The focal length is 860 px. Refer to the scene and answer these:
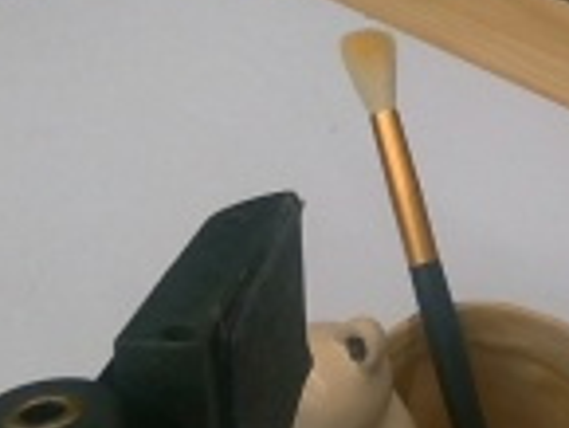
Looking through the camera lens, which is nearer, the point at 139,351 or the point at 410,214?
the point at 139,351

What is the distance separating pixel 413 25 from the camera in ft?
1.523

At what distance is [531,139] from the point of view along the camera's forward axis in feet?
1.152

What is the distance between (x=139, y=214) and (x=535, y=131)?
16.9 cm

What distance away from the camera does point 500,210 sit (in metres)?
0.324

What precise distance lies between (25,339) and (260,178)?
0.110 meters

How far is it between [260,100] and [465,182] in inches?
4.52

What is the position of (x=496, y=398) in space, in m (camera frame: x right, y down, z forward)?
(0.054, 0.047, 0.210)

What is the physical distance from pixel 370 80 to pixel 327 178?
6.77 inches

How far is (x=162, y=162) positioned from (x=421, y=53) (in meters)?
0.133

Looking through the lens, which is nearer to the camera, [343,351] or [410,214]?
[343,351]

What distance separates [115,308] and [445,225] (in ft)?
0.414

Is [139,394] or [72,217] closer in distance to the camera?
[139,394]

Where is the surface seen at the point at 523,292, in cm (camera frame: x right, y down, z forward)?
(8.5, 2.8, 29.3)

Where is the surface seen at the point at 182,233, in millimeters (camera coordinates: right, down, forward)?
(-39, 8, 352)

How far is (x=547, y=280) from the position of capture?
29.5 centimetres

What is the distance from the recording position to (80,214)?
374 millimetres

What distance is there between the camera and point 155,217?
0.363 meters

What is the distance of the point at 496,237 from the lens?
1.032 feet

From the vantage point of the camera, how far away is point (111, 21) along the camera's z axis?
48.7 cm

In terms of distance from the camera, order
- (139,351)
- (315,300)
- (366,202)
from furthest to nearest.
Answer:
(366,202), (315,300), (139,351)

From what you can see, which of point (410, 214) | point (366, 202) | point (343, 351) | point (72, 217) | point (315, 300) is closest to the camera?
point (343, 351)

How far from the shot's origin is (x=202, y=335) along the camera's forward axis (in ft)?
0.239
